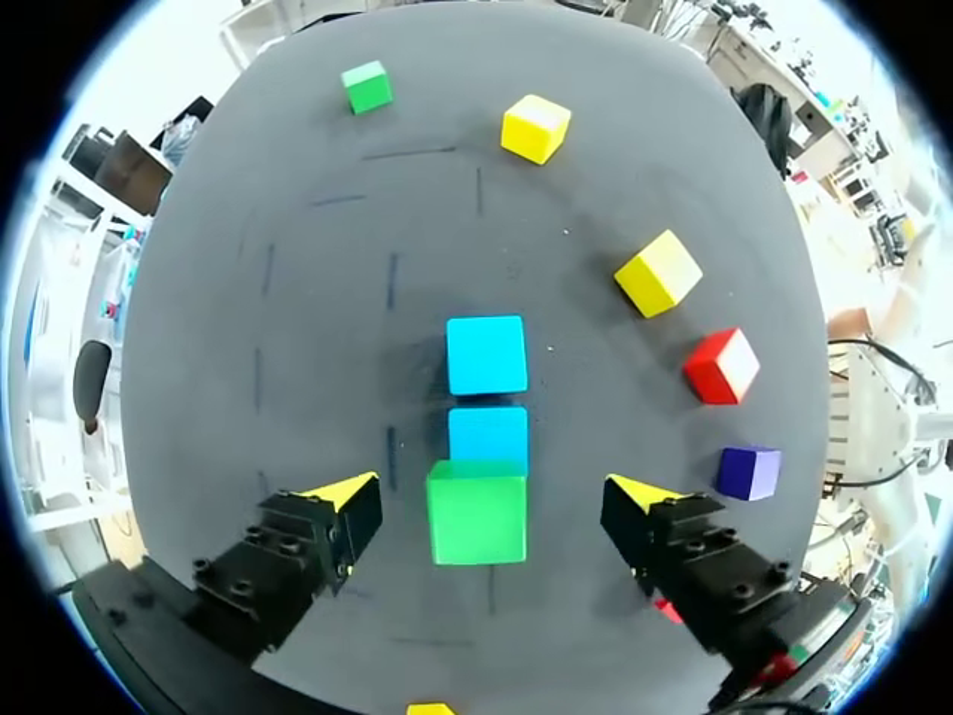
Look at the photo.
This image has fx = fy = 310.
In the picture, is the blue cube at (x=484, y=346) further left or further right than the purple cube at (x=749, y=469)?
left
Compared with the yellow cube at (x=663, y=271), is the purple cube at (x=749, y=469) down or up in the picture?
down
Which is it for the green cube at (x=474, y=495) to reach the yellow cube at (x=663, y=271): farther from the camera, or closer to it?
farther
